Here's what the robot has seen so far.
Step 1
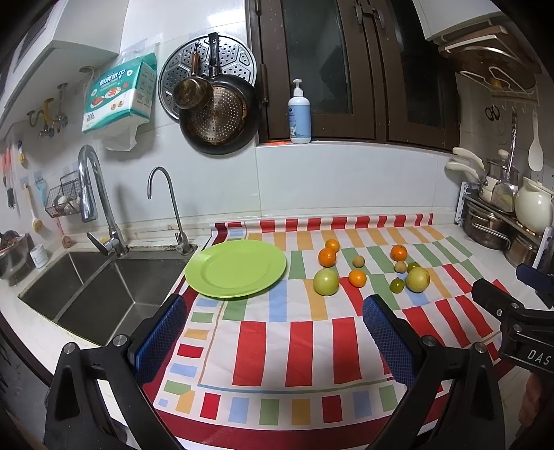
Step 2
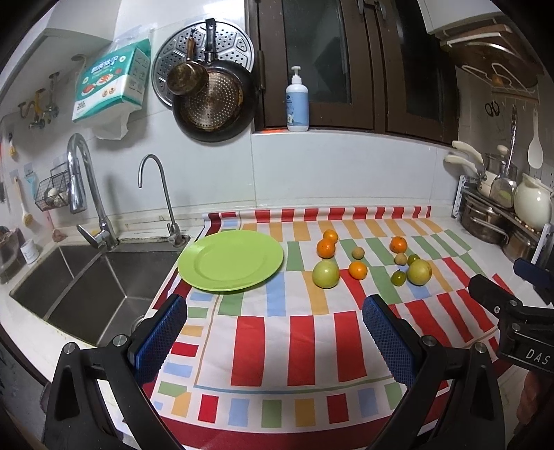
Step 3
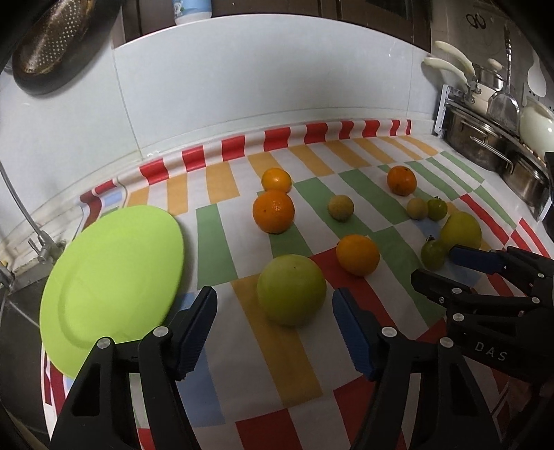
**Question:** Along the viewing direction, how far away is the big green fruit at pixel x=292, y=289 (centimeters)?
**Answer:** 12.4 centimeters

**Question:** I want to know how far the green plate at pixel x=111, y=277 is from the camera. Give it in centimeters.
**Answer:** 17.3 centimeters

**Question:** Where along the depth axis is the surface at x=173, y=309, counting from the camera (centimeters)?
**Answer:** 15.4 centimeters

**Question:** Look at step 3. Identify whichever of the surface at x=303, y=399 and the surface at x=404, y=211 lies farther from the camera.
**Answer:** the surface at x=404, y=211

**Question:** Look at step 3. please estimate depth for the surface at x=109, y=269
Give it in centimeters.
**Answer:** 18.0 centimeters

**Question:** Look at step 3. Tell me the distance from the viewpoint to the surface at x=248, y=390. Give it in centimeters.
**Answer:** 11.2 centimeters

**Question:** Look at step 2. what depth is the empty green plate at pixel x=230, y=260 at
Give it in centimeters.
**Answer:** 43.3 centimeters

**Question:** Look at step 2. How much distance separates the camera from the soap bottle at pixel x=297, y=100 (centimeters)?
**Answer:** 46.2 centimeters

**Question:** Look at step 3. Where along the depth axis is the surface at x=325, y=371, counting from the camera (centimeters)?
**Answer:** 11.8 centimeters

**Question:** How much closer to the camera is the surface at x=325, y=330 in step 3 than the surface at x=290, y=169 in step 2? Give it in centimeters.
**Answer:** 41.0 centimeters

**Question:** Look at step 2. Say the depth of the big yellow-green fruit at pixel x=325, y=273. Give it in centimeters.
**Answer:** 34.4 centimeters

